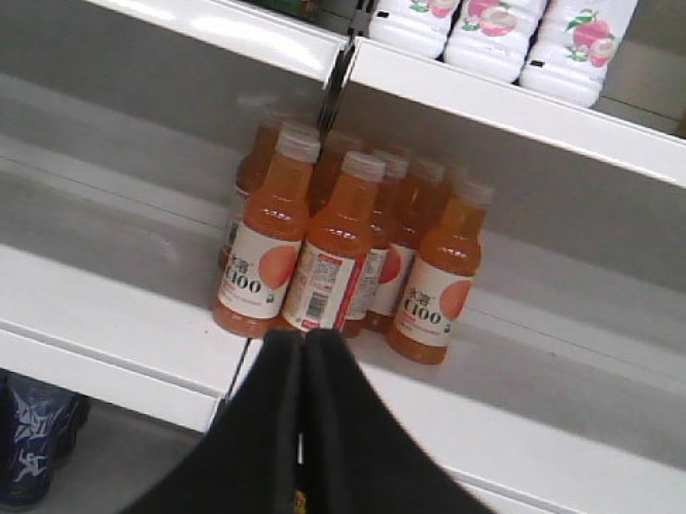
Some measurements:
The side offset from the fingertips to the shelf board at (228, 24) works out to 1.8 inches to the left.
